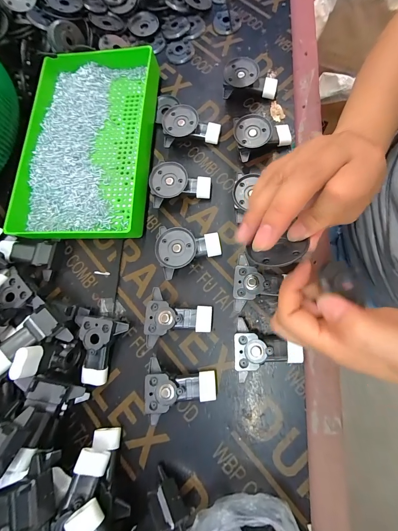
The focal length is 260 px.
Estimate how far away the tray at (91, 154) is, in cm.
32.2
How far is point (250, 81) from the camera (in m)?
0.315
